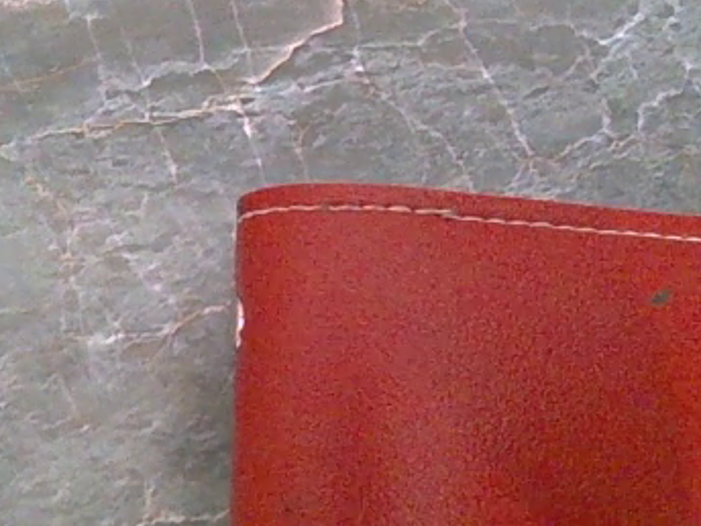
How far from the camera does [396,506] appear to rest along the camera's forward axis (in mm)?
89

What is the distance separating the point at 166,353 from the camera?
109mm

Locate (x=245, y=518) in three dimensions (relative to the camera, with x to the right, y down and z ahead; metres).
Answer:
(-0.013, 0.031, 0.093)

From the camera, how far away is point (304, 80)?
119 millimetres

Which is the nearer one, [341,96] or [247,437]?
[247,437]

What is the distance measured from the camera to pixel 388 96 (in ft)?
0.394

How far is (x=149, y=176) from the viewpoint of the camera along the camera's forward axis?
0.113m

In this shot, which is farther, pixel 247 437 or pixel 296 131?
pixel 296 131

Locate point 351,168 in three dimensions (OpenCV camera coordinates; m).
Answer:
(0.000, -0.014, 0.117)

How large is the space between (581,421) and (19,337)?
0.242ft

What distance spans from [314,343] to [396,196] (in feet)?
0.065

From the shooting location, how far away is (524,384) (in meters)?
0.095

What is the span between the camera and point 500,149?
0.121m

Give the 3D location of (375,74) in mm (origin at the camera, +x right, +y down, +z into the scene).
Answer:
(3, -27, 121)

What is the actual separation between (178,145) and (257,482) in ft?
0.164

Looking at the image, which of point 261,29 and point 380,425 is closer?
point 380,425

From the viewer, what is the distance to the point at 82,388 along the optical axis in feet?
0.349

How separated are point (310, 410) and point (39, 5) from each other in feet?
0.240

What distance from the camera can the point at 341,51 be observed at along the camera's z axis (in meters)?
0.121
